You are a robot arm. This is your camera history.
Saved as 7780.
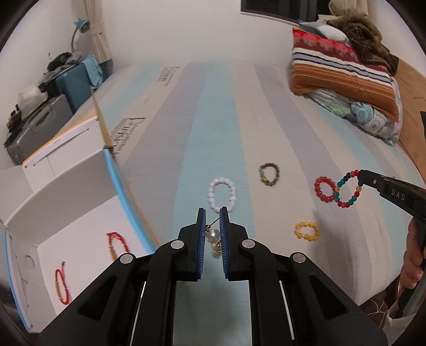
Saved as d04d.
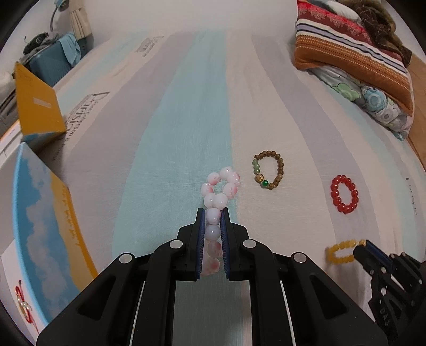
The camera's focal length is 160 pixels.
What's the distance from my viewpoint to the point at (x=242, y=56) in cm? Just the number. 52.1
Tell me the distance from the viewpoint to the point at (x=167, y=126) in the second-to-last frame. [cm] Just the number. 48.0
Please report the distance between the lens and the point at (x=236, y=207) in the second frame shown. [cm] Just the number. 19.5
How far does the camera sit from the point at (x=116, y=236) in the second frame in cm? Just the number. 16.3
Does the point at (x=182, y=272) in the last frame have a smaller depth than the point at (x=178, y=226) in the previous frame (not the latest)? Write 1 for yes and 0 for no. 1
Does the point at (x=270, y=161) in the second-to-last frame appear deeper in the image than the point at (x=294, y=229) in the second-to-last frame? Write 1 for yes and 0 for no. 1
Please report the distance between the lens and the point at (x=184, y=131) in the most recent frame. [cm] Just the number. 26.2
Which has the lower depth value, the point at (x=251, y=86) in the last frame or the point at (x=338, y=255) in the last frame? point at (x=338, y=255) in the last frame
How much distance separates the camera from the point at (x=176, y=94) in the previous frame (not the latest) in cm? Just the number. 64.8
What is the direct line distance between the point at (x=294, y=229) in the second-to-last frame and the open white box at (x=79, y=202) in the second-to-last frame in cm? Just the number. 42.6
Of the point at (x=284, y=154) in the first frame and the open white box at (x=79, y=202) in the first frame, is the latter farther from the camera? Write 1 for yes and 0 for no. 0
